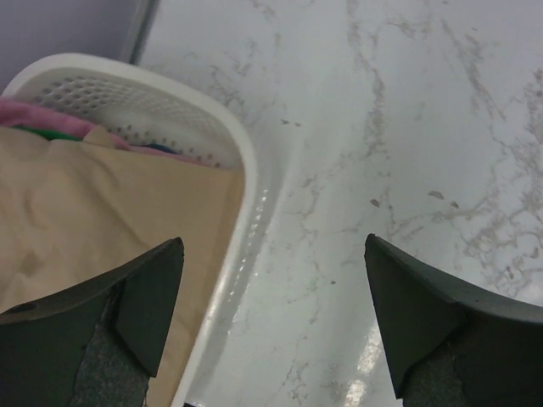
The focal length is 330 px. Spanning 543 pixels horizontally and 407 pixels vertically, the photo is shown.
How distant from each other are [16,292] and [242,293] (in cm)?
19.6

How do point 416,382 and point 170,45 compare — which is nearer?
point 416,382

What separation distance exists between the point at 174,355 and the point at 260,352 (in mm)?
112

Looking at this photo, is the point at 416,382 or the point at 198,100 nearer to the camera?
the point at 416,382

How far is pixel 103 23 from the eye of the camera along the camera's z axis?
36.0 cm

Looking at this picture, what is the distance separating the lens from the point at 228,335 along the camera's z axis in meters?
0.360

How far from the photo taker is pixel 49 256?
9.82 inches

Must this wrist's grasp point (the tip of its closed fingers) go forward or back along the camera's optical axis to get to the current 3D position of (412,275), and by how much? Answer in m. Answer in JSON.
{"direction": "back", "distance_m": 0.046}

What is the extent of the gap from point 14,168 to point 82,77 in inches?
4.12

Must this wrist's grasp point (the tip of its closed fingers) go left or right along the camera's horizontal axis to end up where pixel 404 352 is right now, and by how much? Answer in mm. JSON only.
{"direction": "right", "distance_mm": 42}

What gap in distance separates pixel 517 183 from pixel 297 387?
309mm

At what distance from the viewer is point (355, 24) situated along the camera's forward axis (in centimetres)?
33.9

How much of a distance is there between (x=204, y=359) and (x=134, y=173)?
0.220 metres

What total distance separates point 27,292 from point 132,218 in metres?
0.099

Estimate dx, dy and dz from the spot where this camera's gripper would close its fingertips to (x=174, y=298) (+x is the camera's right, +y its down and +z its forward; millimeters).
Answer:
(-41, 20, -12)

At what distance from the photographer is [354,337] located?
1.140 ft

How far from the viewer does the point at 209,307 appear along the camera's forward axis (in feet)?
0.890

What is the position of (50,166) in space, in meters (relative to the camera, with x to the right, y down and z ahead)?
(-0.163, -0.028, 0.238)

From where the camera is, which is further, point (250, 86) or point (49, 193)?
point (250, 86)

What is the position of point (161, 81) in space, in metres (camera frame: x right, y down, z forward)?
(-0.093, -0.100, 0.270)

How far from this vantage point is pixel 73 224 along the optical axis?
0.798 ft

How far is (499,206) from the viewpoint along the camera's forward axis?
33.0cm

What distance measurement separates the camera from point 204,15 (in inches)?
13.89

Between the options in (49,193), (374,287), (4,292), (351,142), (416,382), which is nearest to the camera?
(416,382)

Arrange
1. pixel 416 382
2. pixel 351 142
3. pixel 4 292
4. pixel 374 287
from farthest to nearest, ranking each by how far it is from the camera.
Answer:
pixel 351 142, pixel 4 292, pixel 374 287, pixel 416 382

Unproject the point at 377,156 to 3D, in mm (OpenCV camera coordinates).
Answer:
(104, -50, 340)

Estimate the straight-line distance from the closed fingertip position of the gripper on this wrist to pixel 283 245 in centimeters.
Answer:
20.4
